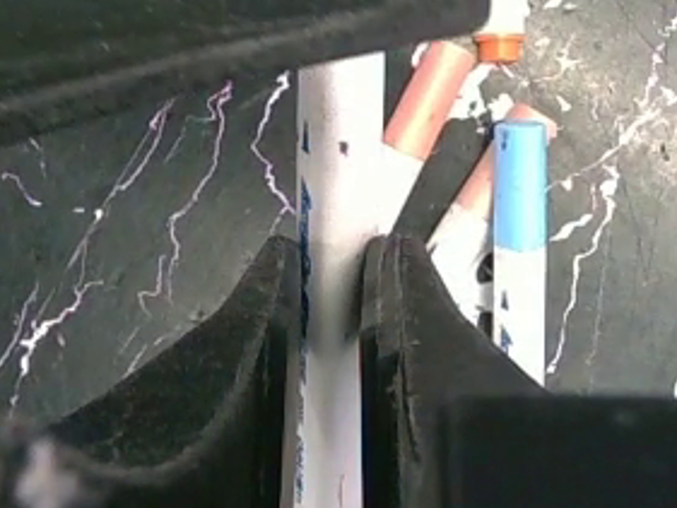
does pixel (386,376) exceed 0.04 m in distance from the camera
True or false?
True

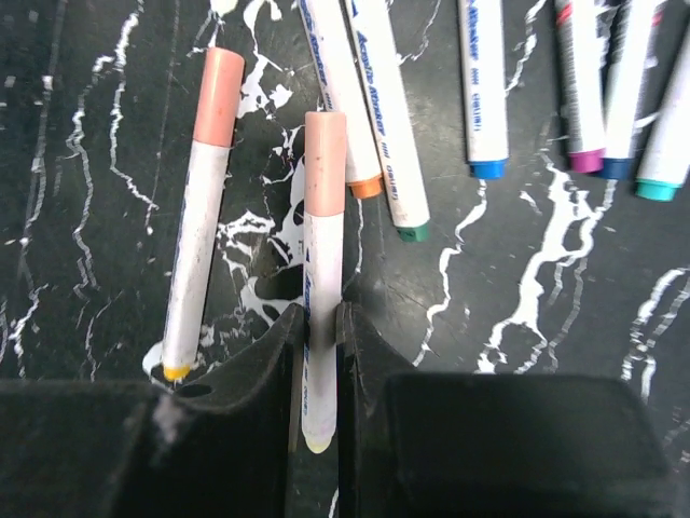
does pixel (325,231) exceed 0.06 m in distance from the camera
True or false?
True

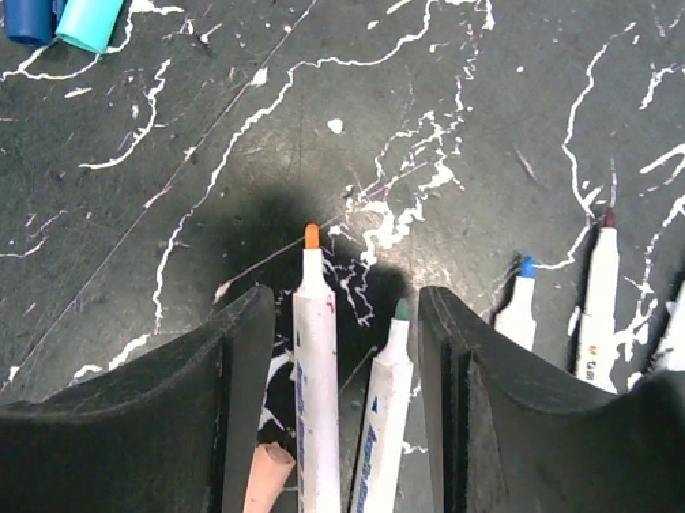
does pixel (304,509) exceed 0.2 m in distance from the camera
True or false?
False

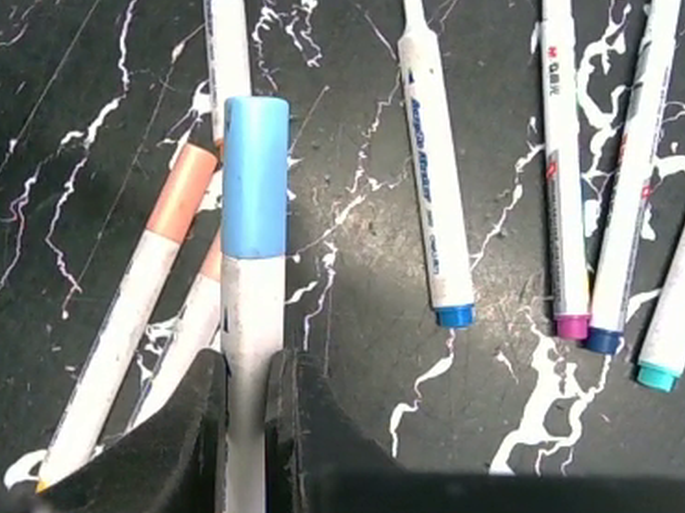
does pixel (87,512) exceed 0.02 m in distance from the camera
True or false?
True

